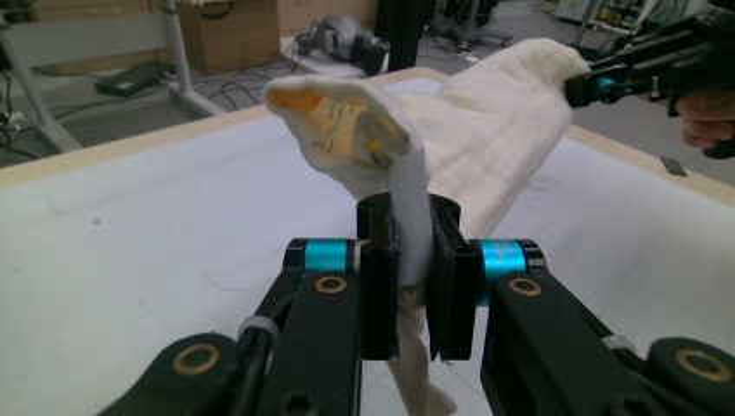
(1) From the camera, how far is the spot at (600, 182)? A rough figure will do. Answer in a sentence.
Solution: The z-distance from the camera to the spot at (600, 182) is 42 cm.
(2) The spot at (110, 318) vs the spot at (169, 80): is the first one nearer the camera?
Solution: yes
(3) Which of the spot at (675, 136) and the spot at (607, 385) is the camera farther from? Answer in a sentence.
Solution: Of the spot at (675, 136) and the spot at (607, 385), the more remote from the camera is the spot at (675, 136).
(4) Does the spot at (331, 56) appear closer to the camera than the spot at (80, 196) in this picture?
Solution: no
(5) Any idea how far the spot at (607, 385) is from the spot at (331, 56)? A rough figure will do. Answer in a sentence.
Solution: The spot at (331, 56) lies at a distance from the spot at (607, 385) of about 264 cm.
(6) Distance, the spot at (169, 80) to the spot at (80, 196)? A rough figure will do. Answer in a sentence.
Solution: As the crow flies, the spot at (169, 80) to the spot at (80, 196) is 201 cm.
